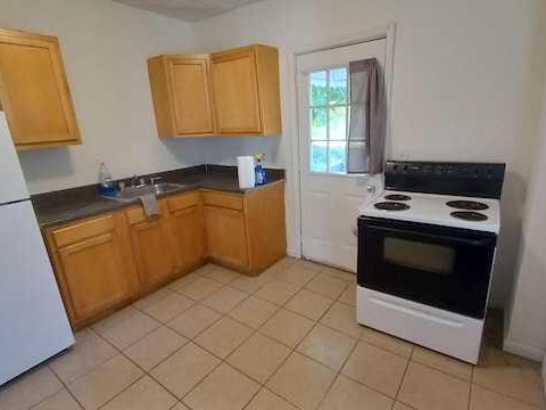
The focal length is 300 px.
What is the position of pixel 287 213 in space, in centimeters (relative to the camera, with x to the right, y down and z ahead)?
(15, 9, 306)

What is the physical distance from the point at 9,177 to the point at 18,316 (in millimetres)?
807

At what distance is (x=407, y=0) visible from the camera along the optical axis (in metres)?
2.01

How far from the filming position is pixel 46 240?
1895 mm

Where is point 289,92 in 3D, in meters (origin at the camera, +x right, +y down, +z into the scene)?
(0.15, -1.03, 2.71)

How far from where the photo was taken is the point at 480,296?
1572 millimetres

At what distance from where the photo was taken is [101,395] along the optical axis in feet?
5.44

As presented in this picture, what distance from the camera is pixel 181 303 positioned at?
2.46 metres

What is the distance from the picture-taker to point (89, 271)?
2.15m

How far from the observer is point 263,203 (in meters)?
2.77

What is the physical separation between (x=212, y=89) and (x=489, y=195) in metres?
2.42

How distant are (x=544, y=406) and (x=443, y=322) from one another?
0.53 metres

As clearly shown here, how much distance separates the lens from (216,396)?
1.61 metres

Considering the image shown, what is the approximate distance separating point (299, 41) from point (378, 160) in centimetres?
123

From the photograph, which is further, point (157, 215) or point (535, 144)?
point (157, 215)

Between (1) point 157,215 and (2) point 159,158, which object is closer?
(1) point 157,215

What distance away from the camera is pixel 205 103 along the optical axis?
287 cm

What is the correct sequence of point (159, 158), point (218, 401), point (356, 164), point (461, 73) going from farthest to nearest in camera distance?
point (159, 158)
point (356, 164)
point (461, 73)
point (218, 401)

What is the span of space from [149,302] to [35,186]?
4.14ft

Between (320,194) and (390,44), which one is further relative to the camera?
(320,194)

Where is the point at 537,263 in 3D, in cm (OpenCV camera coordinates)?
(143, 32, 158)

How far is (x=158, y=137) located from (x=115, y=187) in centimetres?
69

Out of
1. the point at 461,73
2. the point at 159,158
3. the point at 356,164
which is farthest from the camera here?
the point at 159,158
